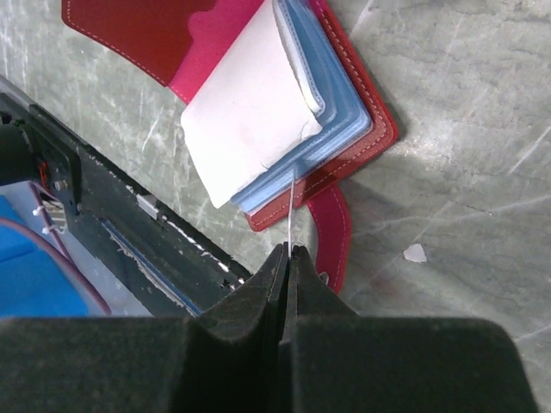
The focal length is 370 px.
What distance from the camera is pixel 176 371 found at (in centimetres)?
3.2

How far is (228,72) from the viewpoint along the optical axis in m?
0.171

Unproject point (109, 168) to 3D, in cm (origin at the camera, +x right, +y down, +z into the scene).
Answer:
(-14.4, -3.4, 33.8)

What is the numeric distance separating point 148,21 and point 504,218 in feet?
0.582

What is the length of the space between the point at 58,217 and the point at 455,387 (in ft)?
1.699

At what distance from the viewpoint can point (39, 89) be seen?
1.299ft

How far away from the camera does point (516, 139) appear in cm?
11.3

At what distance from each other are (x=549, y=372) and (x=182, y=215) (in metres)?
0.227

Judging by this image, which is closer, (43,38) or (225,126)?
(225,126)

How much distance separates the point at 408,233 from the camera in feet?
0.495

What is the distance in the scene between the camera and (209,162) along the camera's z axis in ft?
0.639

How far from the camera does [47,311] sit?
1.604 feet

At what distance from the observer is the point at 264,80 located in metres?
0.150

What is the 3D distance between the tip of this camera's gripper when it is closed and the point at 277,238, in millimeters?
59

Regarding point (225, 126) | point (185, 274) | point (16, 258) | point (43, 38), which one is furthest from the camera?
point (16, 258)

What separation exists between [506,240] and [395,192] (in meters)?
0.044

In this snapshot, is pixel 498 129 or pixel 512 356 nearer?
pixel 512 356

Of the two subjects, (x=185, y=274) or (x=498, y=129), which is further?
(x=185, y=274)

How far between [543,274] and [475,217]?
2.9 cm

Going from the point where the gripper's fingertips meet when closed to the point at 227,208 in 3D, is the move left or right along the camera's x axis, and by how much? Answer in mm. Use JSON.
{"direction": "left", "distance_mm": 35}

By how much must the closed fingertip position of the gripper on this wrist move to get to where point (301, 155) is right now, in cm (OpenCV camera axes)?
(0.5, -4.0, 0.8)

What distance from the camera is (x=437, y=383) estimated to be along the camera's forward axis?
2.9cm

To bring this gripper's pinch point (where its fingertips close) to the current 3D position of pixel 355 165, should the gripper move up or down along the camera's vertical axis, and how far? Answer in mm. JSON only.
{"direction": "up", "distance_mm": 35}

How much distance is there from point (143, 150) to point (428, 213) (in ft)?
0.712

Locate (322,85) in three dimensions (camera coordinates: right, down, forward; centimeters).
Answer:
(1.7, -4.5, 13.7)

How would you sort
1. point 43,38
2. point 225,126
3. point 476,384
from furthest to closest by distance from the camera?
point 43,38
point 225,126
point 476,384

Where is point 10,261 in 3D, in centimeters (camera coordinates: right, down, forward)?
(-35.9, 7.4, 53.4)
